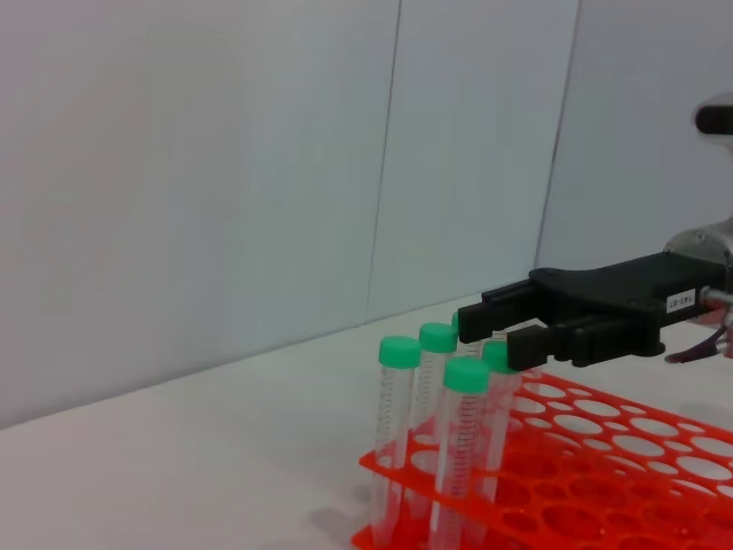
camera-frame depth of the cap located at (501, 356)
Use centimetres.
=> 35.0 centimetres
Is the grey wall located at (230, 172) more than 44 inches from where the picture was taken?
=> No
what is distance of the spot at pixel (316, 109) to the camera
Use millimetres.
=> 616 millimetres
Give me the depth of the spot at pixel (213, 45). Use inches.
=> 20.5 inches
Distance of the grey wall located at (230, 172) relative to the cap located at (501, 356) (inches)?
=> 11.8 inches
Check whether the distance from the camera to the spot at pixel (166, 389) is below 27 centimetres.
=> No
